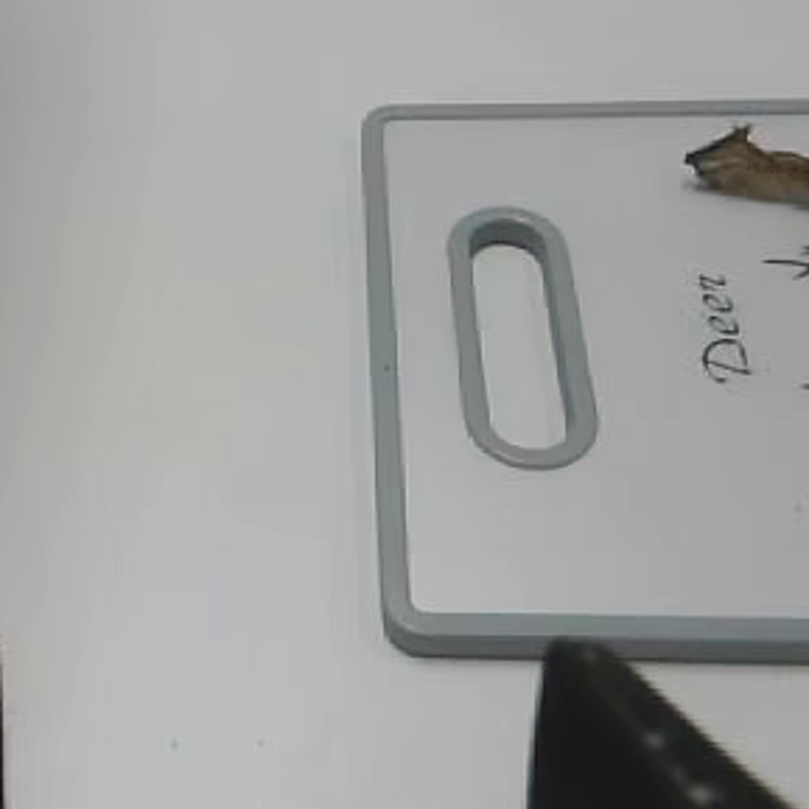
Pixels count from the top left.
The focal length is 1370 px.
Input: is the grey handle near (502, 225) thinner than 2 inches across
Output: yes
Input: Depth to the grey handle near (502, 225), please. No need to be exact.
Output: approximately 19 inches
